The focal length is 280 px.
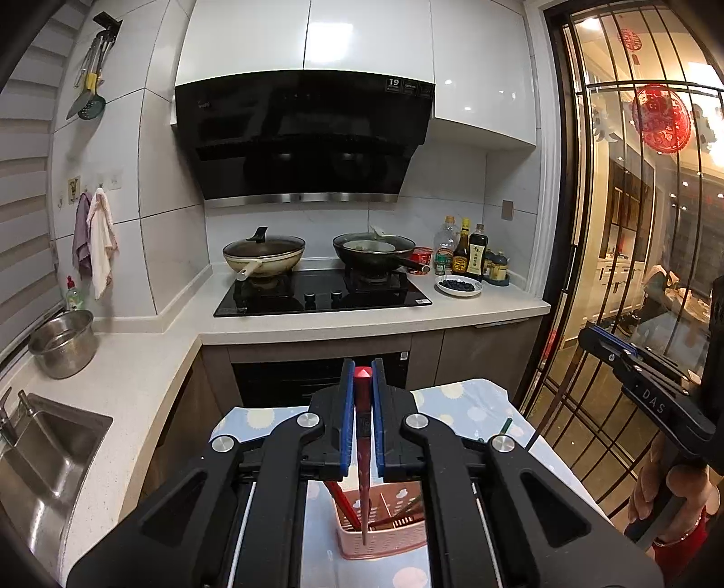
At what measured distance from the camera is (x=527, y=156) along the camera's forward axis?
992 millimetres

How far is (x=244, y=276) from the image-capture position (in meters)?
0.870

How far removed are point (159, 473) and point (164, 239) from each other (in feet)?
2.335

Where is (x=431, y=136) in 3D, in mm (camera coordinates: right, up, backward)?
(324, 742, -1136)

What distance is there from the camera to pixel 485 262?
123.6 cm

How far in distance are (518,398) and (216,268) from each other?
5.431ft

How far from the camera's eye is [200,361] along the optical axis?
0.742 metres

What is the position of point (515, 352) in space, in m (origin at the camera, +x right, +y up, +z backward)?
(0.656, -0.253, -1.052)

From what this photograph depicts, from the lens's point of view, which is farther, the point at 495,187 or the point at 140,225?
the point at 495,187

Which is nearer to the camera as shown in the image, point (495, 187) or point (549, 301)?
point (549, 301)

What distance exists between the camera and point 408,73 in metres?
0.731

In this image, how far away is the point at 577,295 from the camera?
0.912 m

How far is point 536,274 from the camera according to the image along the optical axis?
3.422 feet

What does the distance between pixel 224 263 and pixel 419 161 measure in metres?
1.079

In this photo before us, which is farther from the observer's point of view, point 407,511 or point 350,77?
point 350,77

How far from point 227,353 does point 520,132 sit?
1.383 meters

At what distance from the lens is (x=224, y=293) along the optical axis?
3.275 ft
